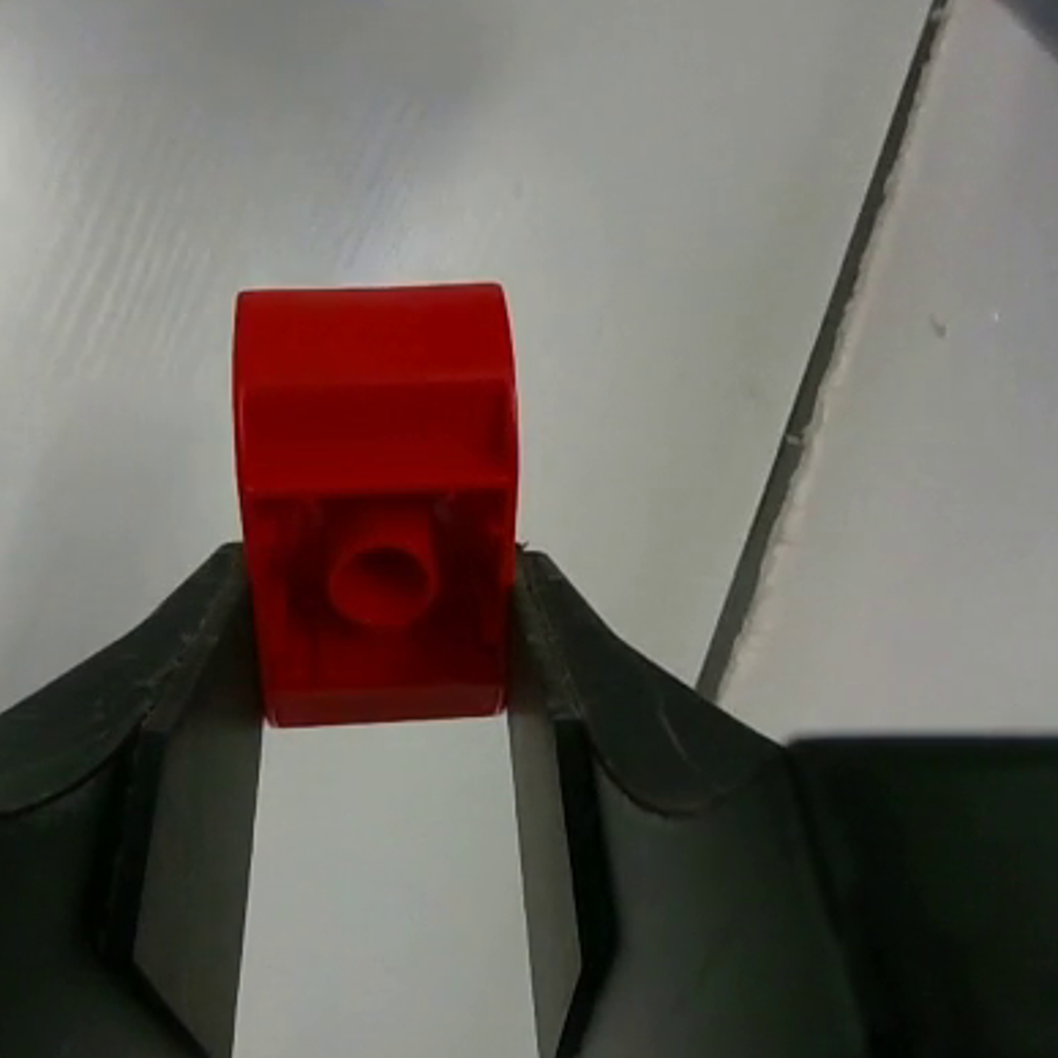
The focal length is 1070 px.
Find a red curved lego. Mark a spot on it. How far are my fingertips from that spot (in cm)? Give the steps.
Where the fingertips would meet: at (390, 579), depth ≈ 14.9 cm
Red curved lego: at (377, 418), depth ≈ 12.0 cm
Ahead = object depth - fingertip depth = 12.0 - 14.9 = -2.9 cm
Right of the fingertips ≈ 0.0 cm
Down from the fingertips ≈ -2.2 cm
Total distance = √(ahead² + right² + down²) = √((-2.9)² + 0.0² + (-2.2)²) = 3.6 cm
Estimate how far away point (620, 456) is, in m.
0.323
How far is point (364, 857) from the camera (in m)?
0.289
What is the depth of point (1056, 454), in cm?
42.2
